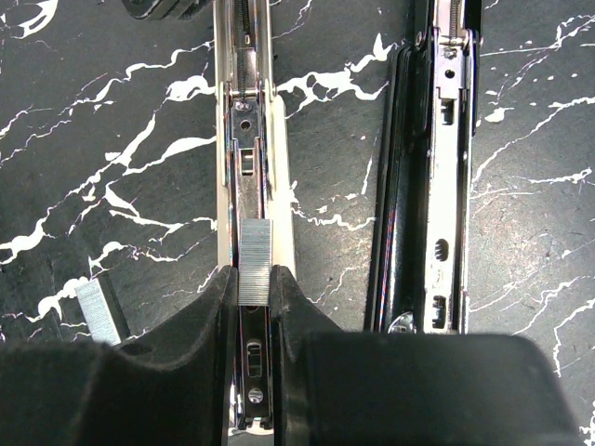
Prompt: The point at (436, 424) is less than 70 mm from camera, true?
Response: Yep.

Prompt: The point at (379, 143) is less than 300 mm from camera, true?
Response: Yep.

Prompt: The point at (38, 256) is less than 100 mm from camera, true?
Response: Nope.

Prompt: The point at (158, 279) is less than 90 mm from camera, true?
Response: Nope.

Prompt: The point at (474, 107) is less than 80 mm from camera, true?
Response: Nope.

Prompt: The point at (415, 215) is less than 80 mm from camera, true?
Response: Nope.

